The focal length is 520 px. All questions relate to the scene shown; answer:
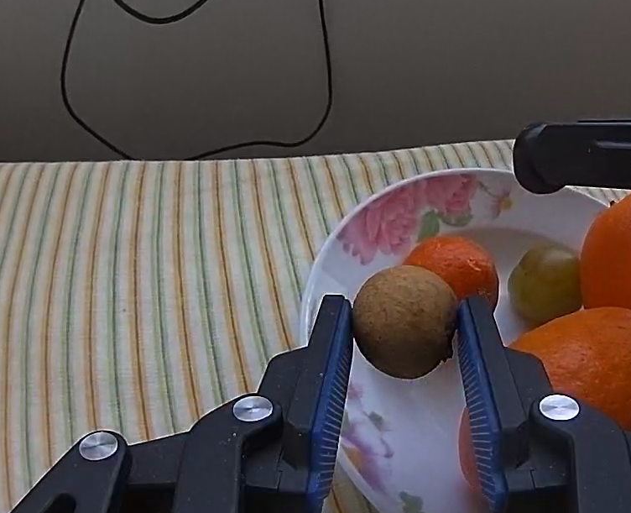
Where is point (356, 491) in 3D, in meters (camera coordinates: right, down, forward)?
(0.011, 0.079, 0.161)

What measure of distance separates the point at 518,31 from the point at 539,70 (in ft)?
0.199

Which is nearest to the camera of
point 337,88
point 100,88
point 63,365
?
point 63,365

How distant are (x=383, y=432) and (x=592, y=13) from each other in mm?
486

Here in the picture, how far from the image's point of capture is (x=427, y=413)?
174 mm

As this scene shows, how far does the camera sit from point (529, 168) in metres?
0.140

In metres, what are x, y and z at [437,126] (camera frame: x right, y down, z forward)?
(0.127, -0.135, 0.517)

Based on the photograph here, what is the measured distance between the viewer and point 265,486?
74 mm

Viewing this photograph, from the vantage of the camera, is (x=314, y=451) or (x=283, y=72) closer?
(x=314, y=451)

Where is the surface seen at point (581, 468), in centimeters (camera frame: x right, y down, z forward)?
(3.6, 3.2, 6.3)

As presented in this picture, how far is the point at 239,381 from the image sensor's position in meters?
0.184

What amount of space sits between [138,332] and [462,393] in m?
0.124

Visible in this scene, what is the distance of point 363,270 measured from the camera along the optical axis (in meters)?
0.192

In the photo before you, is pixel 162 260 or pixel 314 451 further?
pixel 162 260

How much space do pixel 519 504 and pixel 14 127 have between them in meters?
0.490

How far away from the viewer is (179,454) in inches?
3.12

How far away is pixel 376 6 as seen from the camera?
0.401m

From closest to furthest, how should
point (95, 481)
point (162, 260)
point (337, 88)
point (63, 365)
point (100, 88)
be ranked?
point (95, 481), point (63, 365), point (162, 260), point (100, 88), point (337, 88)

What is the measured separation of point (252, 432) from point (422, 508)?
7.9cm

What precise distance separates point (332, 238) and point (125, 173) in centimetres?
12.1

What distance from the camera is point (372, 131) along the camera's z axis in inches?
19.98

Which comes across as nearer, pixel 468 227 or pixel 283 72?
pixel 468 227

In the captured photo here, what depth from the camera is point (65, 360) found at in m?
0.177
